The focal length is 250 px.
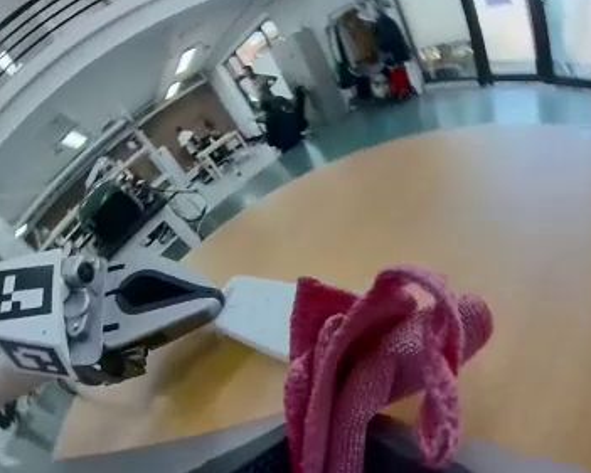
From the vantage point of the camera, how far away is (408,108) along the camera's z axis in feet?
10.21

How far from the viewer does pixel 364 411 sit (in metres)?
0.06

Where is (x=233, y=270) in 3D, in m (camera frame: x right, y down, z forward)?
(-0.082, 0.042, 0.331)

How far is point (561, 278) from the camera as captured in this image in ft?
0.39

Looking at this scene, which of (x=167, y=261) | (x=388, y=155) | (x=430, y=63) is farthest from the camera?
(x=430, y=63)

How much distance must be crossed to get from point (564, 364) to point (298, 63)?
487.2cm

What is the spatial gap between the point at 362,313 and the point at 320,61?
4.80m

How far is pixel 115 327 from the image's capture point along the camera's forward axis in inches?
7.14

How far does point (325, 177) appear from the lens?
1.389ft

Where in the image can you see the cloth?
(361, 367)

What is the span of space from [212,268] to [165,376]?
0.542 feet

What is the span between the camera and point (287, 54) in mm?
4045

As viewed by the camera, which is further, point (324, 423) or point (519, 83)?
point (519, 83)

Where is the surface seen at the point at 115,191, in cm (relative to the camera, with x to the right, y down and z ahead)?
(-87.6, -24.7, 115.8)

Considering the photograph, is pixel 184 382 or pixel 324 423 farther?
pixel 184 382

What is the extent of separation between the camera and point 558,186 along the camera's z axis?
0.18 m

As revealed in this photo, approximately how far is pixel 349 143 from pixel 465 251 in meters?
3.14

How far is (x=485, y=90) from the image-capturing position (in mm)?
2578
